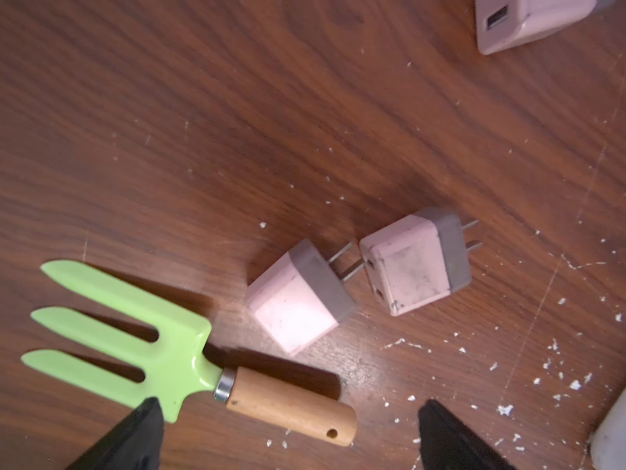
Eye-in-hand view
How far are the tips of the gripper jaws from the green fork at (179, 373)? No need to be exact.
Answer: I estimate 8 cm.
